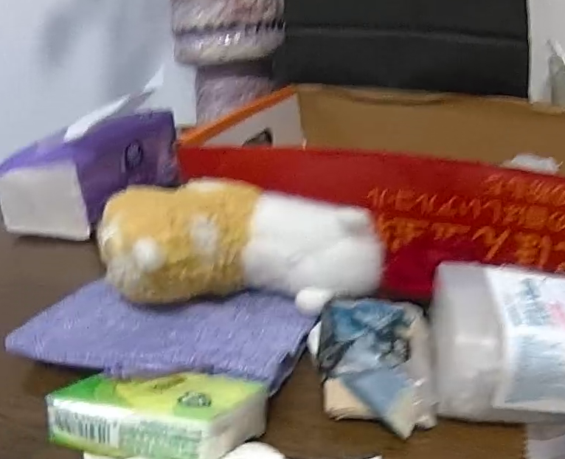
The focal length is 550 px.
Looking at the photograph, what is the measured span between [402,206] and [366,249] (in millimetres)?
50

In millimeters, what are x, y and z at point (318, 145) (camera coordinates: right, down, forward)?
(35, -83, 529)

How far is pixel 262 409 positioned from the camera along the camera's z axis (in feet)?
0.61

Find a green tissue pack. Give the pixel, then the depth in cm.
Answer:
(156,418), 15.6 cm

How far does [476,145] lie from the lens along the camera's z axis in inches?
18.59

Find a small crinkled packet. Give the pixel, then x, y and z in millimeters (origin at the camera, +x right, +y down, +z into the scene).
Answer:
(370, 356), at (33, 46, 197)

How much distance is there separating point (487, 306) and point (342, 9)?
42.6 centimetres

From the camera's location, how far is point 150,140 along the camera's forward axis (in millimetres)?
440

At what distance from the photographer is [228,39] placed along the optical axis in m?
0.58

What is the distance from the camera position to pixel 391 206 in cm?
29.2

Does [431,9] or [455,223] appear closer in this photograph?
[455,223]

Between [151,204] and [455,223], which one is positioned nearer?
[151,204]

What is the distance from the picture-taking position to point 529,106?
0.44 metres

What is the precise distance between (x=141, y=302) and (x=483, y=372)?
16.4 cm

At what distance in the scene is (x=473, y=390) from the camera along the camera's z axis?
17.8 centimetres

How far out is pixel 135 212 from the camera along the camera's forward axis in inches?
9.29

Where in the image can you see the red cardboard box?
(455, 204)

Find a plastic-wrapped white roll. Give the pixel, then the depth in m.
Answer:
[540, 344], 0.170 m

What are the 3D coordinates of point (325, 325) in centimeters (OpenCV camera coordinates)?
(1.8, 4.0, 22.7)

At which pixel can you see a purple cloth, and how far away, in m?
(160, 333), 0.236 m

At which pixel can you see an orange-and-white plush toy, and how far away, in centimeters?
(234, 249), 26.0 centimeters

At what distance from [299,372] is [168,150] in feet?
0.95

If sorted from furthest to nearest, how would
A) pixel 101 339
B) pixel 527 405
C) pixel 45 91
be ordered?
1. pixel 45 91
2. pixel 101 339
3. pixel 527 405
